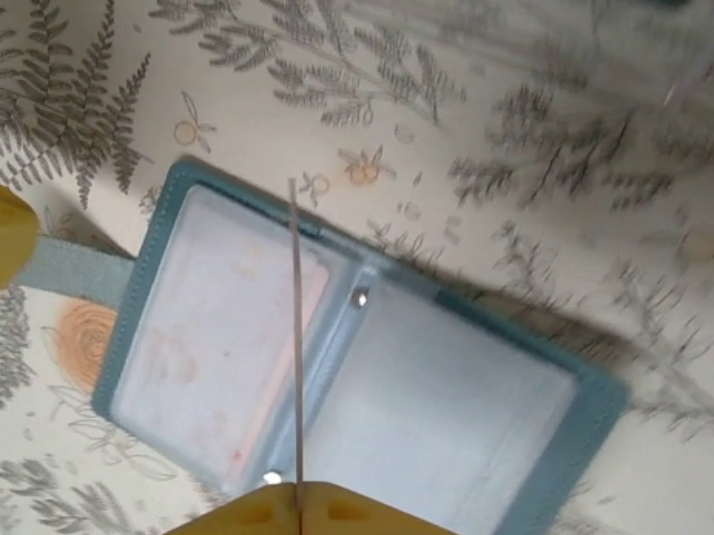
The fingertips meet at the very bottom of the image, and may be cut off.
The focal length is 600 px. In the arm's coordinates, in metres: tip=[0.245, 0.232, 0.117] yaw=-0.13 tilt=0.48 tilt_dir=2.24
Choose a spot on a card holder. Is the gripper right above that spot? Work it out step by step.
Card holder: at (446, 413)
Where the gripper would land: (400, 374)
Gap right in the image ≈ 0.013 m
Gap up in the image ≈ -0.010 m
Image right, in the arm's axes = (cos(yaw), sin(yaw)) = (cos(-0.13), sin(-0.13)) = (0.992, -0.130)
Image up, in the arm's axes = (-sin(yaw), cos(yaw)) = (0.130, 0.992)
Move = gap right · image right + gap up · image up = 0.013 · (0.992, -0.130) + (-0.010) · (0.130, 0.992) = (0.012, -0.012) m
Goal = tip + move = (0.245, 0.232) + (0.012, -0.012) = (0.257, 0.220) m
Length of the move = √(0.012² + (-0.012)²) = 0.017 m
Lined up (within 0.02 m)? 0.017 < 0.02, so yes
